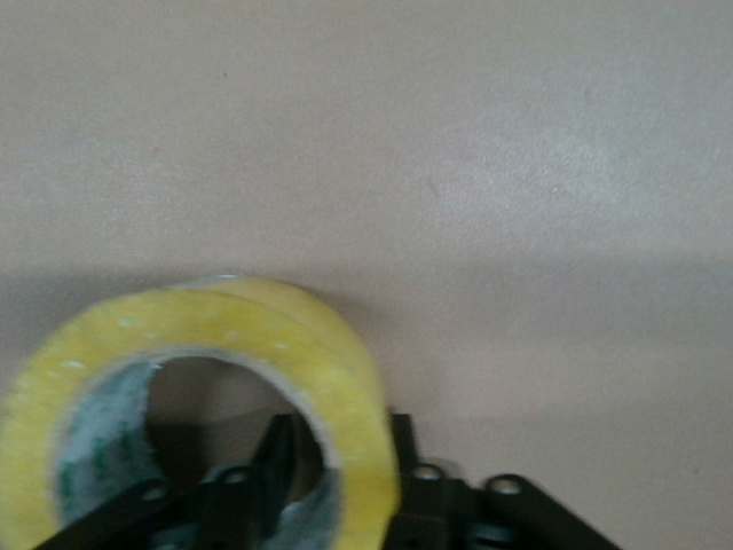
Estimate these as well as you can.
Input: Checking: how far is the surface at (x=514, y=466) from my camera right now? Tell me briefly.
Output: Depth: 16.4 cm.
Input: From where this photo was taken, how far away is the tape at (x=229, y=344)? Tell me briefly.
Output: 11.3 cm or so.
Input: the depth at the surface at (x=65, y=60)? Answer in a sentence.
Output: I'd estimate 15.3 cm.
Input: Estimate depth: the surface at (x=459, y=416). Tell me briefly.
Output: Approximately 16.3 cm.
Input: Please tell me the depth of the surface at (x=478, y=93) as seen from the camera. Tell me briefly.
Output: Close to 15.4 cm.
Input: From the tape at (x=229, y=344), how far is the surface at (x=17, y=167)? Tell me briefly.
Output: Around 11.3 cm.
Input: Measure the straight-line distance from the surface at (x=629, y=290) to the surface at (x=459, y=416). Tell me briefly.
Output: Approximately 7.7 cm.
